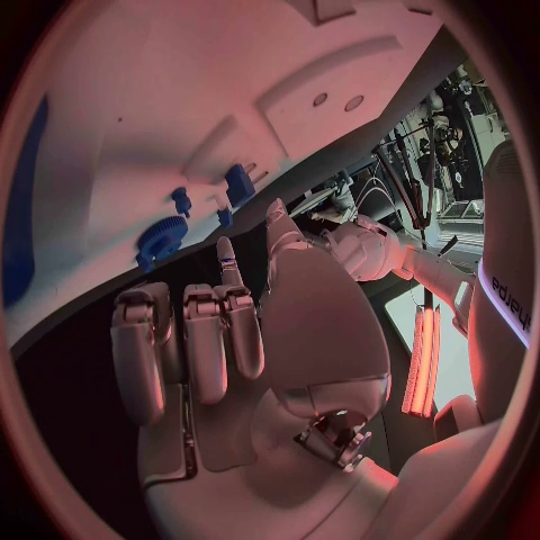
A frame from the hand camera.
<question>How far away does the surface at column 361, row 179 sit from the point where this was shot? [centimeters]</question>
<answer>115.1 cm</answer>
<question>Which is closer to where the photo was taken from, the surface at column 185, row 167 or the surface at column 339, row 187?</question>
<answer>the surface at column 185, row 167</answer>
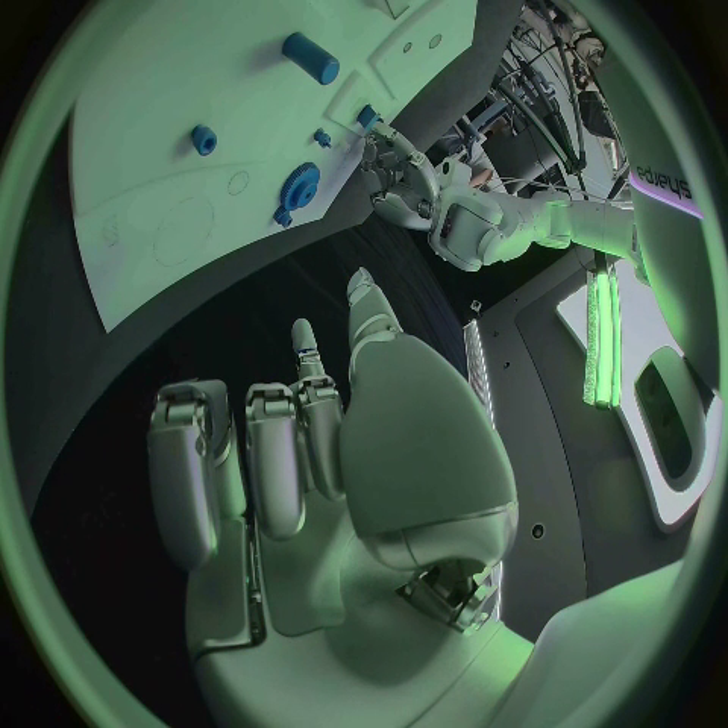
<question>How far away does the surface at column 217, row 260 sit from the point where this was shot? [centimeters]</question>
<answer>21.4 cm</answer>
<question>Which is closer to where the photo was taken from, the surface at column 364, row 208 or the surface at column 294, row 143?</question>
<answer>the surface at column 294, row 143</answer>
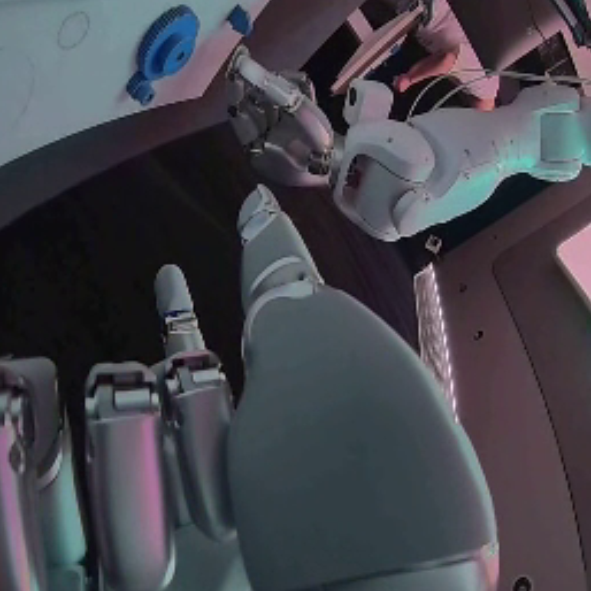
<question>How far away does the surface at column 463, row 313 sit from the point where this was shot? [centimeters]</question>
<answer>194.2 cm</answer>
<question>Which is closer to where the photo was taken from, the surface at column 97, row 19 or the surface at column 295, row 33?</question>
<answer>the surface at column 97, row 19</answer>
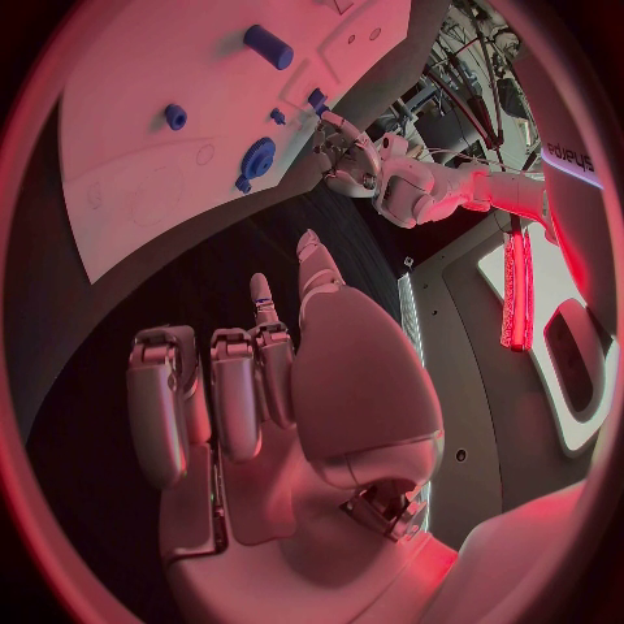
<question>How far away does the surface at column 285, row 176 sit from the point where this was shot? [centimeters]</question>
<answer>39.1 cm</answer>
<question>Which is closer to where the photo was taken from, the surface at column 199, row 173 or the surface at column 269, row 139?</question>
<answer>the surface at column 199, row 173</answer>
